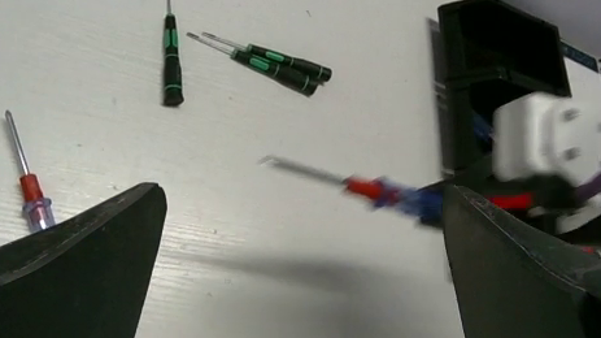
the black-and-green precision screwdriver near (295, 79) forward offset from fingertips along the approach axis - 32 centimeters
the black-and-green precision screwdriver near (295, 79) offset left or right of the fingertips - 2 centimeters left
